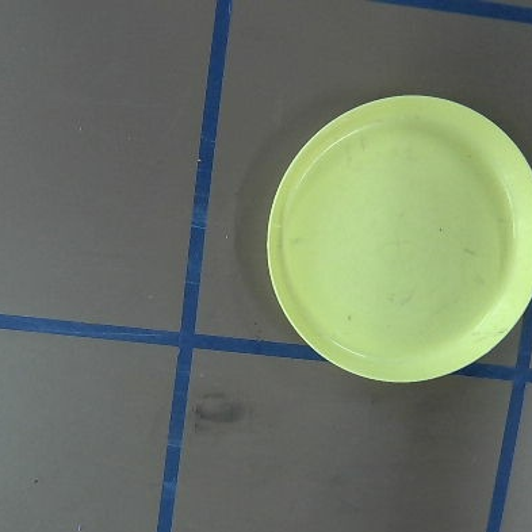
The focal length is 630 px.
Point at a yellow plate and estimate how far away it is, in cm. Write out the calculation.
Position in the image: (408, 224)
Edges: (406, 96), (406, 381)
Size in pixels = 381 - 96 = 285 px
Physical size ≈ 18.4 cm
Depth = focal length * physical size / size in pixels = 630 * 18.4 / 285 = 40.7 cm
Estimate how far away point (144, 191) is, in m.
0.41
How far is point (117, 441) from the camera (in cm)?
43.2
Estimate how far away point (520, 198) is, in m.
0.41
